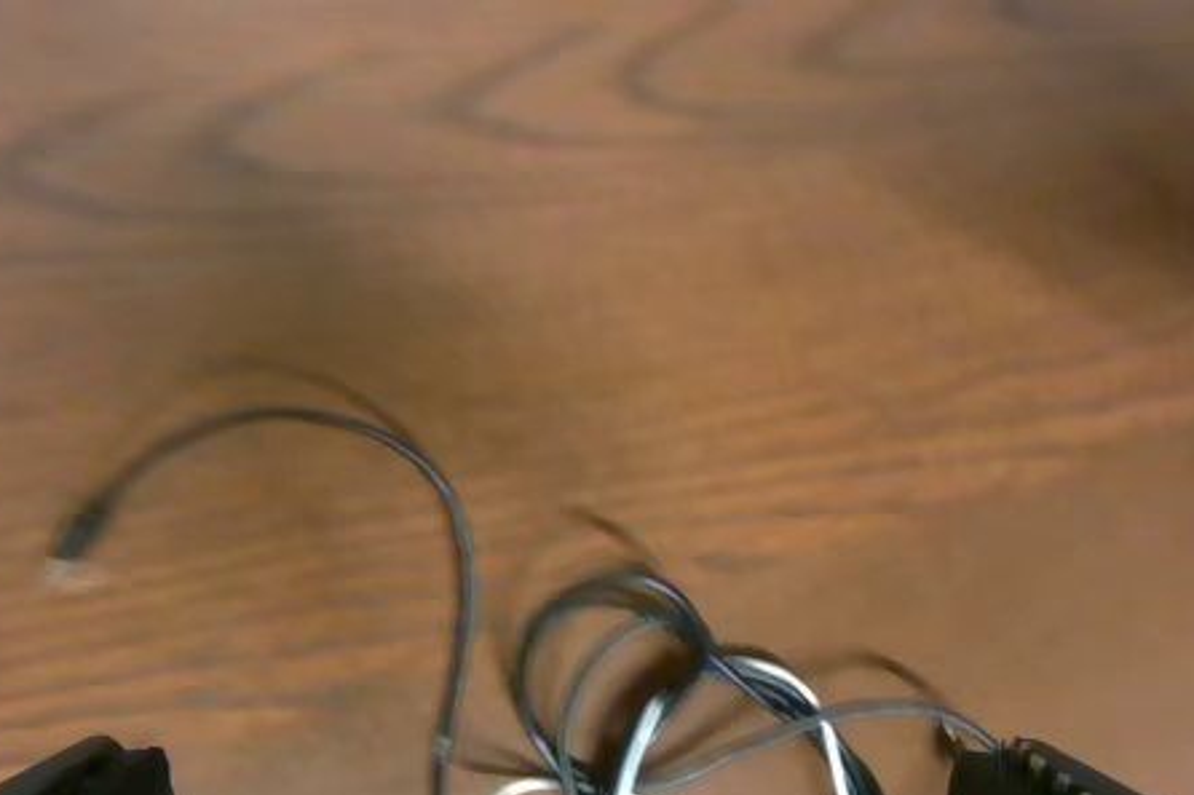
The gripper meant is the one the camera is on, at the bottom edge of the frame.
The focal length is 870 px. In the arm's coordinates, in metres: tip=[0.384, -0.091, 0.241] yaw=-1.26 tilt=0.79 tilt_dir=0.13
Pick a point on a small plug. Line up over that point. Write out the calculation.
Small plug: at (81, 534)
Spot straight below the gripper: (443, 773)
Error right in the image ≈ -0.142 m
Error up in the image ≈ 0.085 m
Image right, in the arm's axes = (cos(yaw), sin(yaw)) = (cos(-1.26), sin(-1.26)) = (0.306, -0.952)
Image up, in the arm's axes = (-sin(yaw), cos(yaw)) = (0.952, 0.306)
Move = error right × image right + error up × image up = -0.142 × (0.306, -0.952) + 0.085 × (0.952, 0.306) = (0.037, 0.161) m
Goal = tip + move = (0.384, -0.091) + (0.037, 0.161) = (0.421, 0.070) m
Length of the move = √(0.037² + 0.161²) = 0.165 m
Lined up to begin with (within 0.02 m)? 0.165 ≥ 0.02, so no
